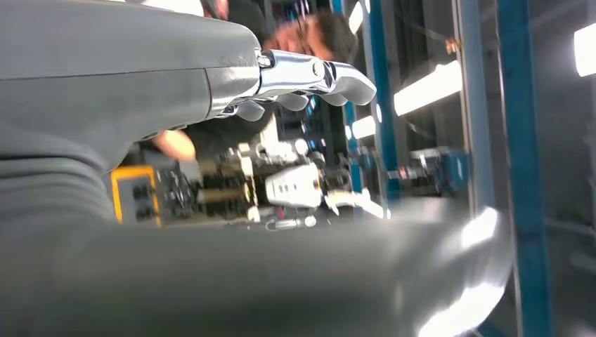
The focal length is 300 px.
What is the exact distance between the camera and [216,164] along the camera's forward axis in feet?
7.46
